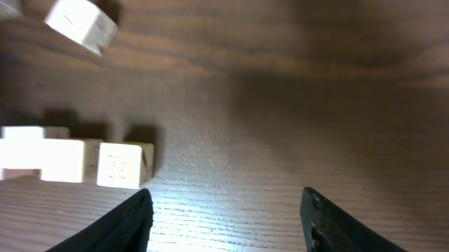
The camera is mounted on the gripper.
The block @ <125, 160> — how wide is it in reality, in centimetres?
~3.7 cm.
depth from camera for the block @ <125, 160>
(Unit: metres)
~0.159 m.
